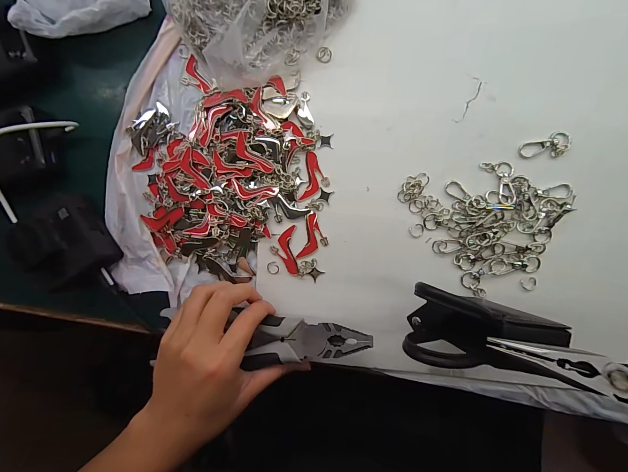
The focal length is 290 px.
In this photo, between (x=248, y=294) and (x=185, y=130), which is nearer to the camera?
(x=248, y=294)

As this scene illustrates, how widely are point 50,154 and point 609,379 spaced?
1.548 ft

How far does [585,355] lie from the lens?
0.151 m

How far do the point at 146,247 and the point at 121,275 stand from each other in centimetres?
4.2

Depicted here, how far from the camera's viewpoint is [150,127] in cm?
29.2

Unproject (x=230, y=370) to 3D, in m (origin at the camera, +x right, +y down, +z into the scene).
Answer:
(-0.062, 0.100, 0.216)

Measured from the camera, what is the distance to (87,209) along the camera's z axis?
0.967 ft

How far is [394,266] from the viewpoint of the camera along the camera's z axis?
0.273m

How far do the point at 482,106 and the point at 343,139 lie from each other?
12.5 centimetres

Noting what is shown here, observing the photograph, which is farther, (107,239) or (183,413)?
(107,239)

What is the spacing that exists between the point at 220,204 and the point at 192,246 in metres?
0.052

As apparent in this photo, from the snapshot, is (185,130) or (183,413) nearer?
(183,413)

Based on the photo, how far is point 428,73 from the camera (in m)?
0.263

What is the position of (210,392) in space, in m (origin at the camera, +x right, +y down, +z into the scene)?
(-0.075, 0.114, 0.211)

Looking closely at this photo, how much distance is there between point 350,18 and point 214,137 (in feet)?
0.554

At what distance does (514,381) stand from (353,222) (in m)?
0.201

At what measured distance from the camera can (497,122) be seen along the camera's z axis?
25.8 cm

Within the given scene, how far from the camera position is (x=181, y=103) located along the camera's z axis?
0.956 feet

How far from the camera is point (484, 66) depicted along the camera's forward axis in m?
0.255

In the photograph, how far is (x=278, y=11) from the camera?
255 mm

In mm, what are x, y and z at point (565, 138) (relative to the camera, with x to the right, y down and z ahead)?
(213, -82, 246)
